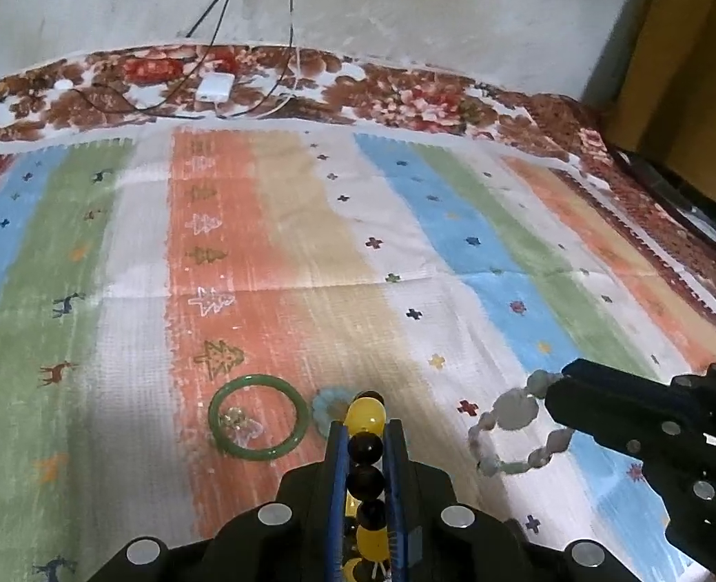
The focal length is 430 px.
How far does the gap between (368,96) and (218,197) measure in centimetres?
54.1

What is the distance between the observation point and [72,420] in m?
0.253

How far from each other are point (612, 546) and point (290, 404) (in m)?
0.294

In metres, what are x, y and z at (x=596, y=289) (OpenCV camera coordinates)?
(0.356, -0.010, 0.564)

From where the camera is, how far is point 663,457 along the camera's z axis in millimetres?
93

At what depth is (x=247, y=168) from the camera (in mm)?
584

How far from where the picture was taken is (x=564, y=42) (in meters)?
1.089

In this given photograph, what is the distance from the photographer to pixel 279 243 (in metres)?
0.469

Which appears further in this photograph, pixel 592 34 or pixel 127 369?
pixel 592 34

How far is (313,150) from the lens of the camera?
0.674 m

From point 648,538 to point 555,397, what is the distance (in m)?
0.284

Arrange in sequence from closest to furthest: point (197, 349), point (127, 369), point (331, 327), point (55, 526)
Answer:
point (55, 526) → point (127, 369) → point (197, 349) → point (331, 327)

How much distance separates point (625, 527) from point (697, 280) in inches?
28.45

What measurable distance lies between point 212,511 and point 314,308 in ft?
0.706

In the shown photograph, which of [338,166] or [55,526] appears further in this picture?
[338,166]

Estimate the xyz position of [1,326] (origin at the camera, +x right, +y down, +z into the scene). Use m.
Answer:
(-0.334, 0.023, 0.292)

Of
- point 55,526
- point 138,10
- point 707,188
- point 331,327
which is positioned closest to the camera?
point 55,526

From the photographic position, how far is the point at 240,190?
0.539 m

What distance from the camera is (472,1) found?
0.951 m

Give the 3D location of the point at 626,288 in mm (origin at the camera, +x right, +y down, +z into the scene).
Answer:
(438, -14, 595)

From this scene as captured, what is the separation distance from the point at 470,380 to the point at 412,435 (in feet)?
0.288

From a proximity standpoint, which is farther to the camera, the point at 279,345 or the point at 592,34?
the point at 592,34

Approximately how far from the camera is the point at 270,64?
2.903 ft
